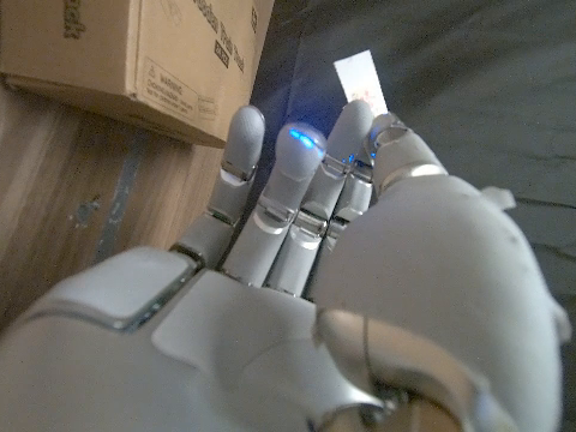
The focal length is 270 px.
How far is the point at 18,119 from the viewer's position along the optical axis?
0.15m

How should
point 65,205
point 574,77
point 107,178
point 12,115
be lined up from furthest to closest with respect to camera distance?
point 574,77
point 107,178
point 65,205
point 12,115

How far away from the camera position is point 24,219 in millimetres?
164

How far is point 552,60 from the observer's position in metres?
0.57

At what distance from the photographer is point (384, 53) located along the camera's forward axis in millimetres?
606

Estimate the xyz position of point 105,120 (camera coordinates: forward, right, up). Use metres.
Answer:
(0.212, -0.137, 0.066)

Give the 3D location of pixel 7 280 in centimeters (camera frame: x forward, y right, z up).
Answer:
(16.0, -15.9, -3.4)

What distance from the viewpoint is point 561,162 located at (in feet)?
1.73

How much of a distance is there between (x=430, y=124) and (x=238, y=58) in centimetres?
46.2

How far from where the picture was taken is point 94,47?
0.13m

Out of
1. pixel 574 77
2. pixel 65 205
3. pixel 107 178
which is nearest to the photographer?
pixel 65 205

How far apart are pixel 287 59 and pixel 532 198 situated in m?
0.59

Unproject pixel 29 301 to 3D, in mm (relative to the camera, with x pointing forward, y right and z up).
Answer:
(173, -160, -50)

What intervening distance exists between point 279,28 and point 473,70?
0.45 metres

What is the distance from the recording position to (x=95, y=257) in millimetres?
220

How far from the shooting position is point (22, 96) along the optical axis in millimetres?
155

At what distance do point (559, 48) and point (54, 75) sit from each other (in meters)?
0.89

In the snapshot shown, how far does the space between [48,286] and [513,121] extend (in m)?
0.77

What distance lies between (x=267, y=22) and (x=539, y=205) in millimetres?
658

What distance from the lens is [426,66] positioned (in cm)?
58.8

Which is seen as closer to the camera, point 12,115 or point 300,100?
point 12,115

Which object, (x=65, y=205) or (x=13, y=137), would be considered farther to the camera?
(x=65, y=205)
